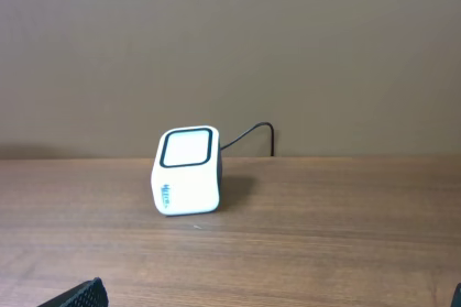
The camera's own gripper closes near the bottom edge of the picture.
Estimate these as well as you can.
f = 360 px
Input: In the left-right direction, how far is the white rounded-square barcode scanner @ (187, 170) from the fingers?
Output: Estimate: 12.5 centimetres to the left.
Input: If the hand keeps moving straight where it points, how far until the fingertips are level with the white rounded-square barcode scanner @ (187, 170)?
Output: 36.5 centimetres forward.
